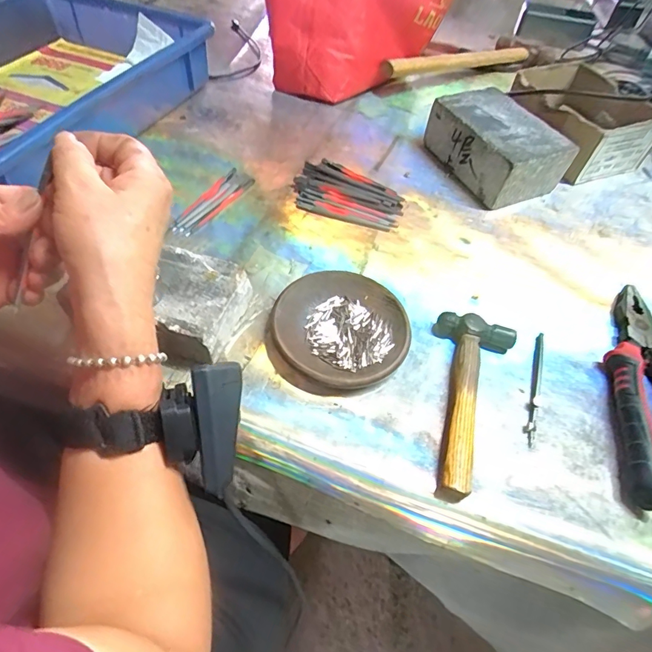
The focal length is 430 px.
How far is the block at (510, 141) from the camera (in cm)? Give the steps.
Opposite edges: (433, 102), (553, 190)
Actual size parallel to the image plane ≈ 18.0 cm
Size in pixels = √((553 - 433)² + (190 - 102)²) = 149 px
Depth = focal length × actual size / size in pixels = 430 × 18.0 / 149 = 51.9 cm
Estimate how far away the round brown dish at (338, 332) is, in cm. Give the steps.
Opposite edges: (267, 330), (411, 330)
Actual size parallel to the image plane ≈ 12.1 cm
Size in pixels = 411 - 267 = 144 px
Depth = focal length × actual size / size in pixels = 430 × 12.1 / 144 = 36.1 cm
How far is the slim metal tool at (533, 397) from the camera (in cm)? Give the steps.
Opposite edges: (539, 333), (528, 447)
Actual size parallel to the image plane ≈ 9.3 cm
Size in pixels = √((539 - 528)² + (447 - 333)²) = 115 px
Depth = focal length × actual size / size in pixels = 430 × 9.3 / 115 = 34.8 cm
